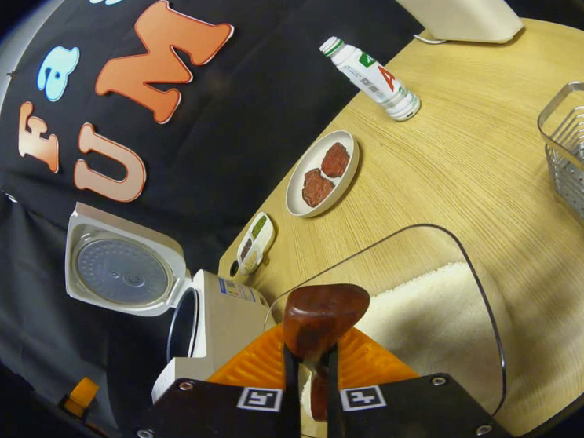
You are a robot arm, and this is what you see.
In the real scene, the wooden spoon near x=322, y=318 and the surface at x=406, y=78 are separated by 55 centimetres, point to point.
The real-world distance between the surface at x=166, y=77 and the surface at x=258, y=242 is approximately 58 centimetres.
From the viewpoint of this photo, the wooden spoon near x=322, y=318 is 9 centimetres away.
The z-distance from the camera to the surface at x=166, y=77 is 53 centimetres.
The distance from the surface at x=482, y=257 to the surface at x=155, y=248 is 46 centimetres.
